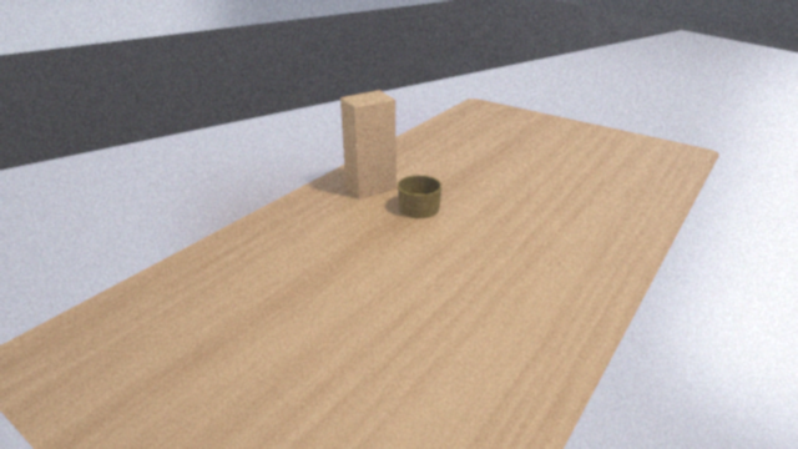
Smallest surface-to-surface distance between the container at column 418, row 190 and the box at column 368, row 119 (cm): 2 centimetres
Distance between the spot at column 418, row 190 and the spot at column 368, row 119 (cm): 7 centimetres
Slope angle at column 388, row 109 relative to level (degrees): 90 deg
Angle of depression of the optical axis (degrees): 32 deg
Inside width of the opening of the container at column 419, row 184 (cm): 3 centimetres
